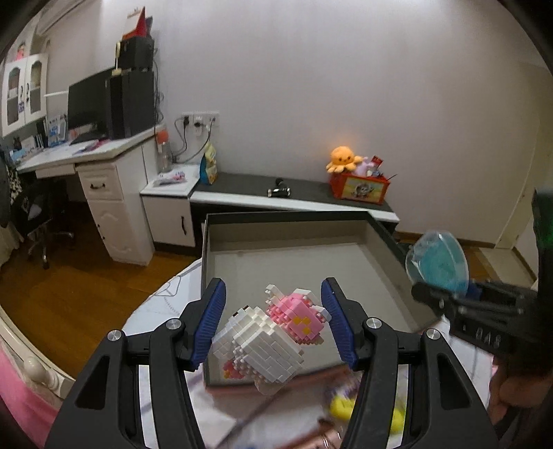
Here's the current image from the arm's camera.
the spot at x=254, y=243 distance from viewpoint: 337 millimeters
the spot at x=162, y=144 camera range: 1086 millimeters
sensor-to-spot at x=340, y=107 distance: 1084 millimeters
